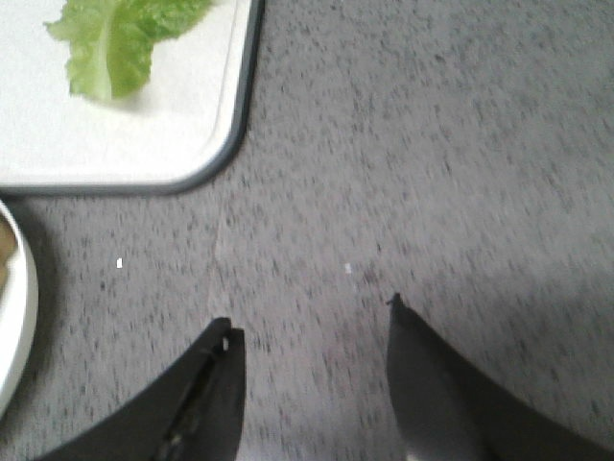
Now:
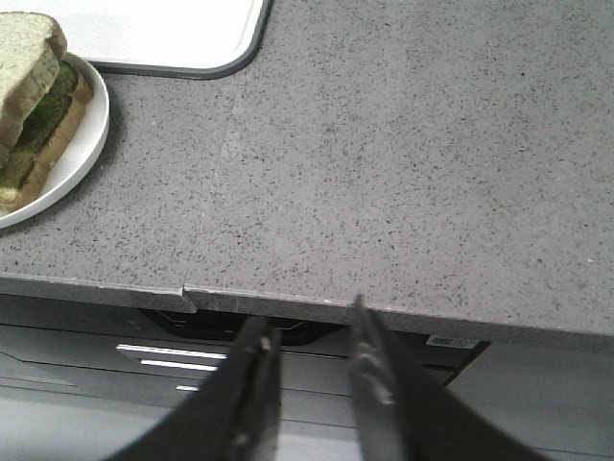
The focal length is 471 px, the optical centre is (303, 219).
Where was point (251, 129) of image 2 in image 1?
[246, 285]
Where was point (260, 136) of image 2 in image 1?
[260, 300]
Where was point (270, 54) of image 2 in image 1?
[262, 137]
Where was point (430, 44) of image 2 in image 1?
[518, 87]
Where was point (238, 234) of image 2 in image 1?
out of view
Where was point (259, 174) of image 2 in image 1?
[265, 374]
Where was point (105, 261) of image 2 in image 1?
out of view
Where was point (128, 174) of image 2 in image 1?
[71, 386]
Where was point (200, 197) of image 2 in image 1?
hidden
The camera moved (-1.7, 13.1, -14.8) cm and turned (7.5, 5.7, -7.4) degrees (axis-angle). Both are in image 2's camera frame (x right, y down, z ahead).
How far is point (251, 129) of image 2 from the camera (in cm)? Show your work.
In image 1: (246, 285)
Lens distortion: small
With the camera's turn undone = (246, 285) rotated by (-7.5, -5.7, 7.4) degrees = (183, 340)
Parallax in y = 340 - 129 = 211 px
Pixels from centre = 340 - 219 = 121 px
Depth = (focal length * move down - pixels from centre * move ahead) / parallax = (471 * 13.1 - 121 * (-14.8)) / 211 = (6170.1 - (-1790.8)) / 211 = 7960.9 / 211 = 37.7 cm
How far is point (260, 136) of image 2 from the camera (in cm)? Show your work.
In image 1: (260, 300)
Lens distortion: small
With the camera's turn undone = (260, 300) rotated by (-7.5, -5.7, 7.4) degrees = (195, 357)
Parallax in y = 357 - 136 = 221 px
Pixels from centre = 357 - 219 = 138 px
Depth = (focal length * move down - pixels from centre * move ahead) / parallax = (471 * 13.1 - 138 * (-14.8)) / 221 = (6170.1 - (-2042.4)) / 221 = 8212.5 / 221 = 37.2 cm
